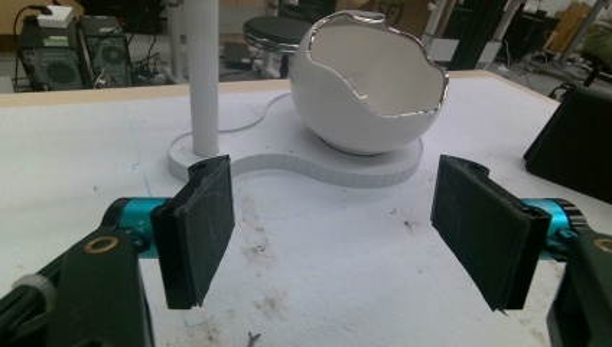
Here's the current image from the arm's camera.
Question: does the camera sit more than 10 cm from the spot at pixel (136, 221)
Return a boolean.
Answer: false

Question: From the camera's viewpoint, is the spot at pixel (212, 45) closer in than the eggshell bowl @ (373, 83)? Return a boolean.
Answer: true

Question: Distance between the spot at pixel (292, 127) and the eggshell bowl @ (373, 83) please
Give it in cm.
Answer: about 10.1 cm

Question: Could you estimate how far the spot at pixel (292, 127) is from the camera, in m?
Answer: about 0.307 m

